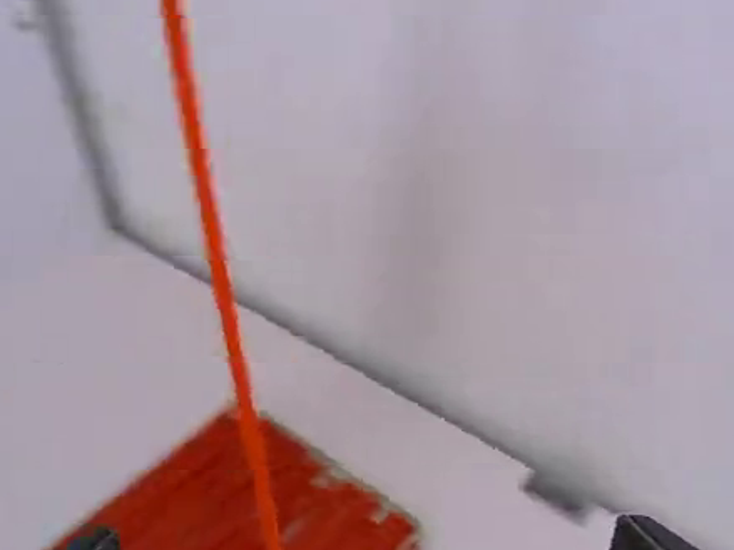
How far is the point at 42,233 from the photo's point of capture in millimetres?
909

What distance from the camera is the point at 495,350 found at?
63.4 centimetres

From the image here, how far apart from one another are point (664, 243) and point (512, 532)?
29.8 centimetres

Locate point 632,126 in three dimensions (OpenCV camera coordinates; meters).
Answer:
(0.181, -0.101, 0.453)

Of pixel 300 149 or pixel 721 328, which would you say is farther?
pixel 300 149

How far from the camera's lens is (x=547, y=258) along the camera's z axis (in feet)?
1.79

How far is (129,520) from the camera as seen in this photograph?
0.59 metres

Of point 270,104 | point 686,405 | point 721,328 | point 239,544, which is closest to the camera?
point 721,328

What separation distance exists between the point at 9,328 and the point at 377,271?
0.48 m

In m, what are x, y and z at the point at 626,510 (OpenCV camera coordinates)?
(0.252, 0.229, 0.621)

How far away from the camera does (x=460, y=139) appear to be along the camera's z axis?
0.55m

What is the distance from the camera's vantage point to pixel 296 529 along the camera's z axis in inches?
23.14

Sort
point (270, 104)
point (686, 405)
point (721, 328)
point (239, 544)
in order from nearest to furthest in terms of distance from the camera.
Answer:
point (721, 328)
point (686, 405)
point (239, 544)
point (270, 104)

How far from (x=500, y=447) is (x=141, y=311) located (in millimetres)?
477

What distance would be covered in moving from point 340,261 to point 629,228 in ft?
1.05

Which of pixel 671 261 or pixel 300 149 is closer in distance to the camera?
pixel 671 261

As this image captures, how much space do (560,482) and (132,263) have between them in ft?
2.08

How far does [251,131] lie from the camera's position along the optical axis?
2.322 ft

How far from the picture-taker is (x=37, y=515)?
60.1 centimetres

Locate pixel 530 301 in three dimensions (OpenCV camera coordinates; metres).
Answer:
(0.145, 0.024, 0.580)

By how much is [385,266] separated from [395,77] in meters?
0.20

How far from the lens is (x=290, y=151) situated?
2.249ft
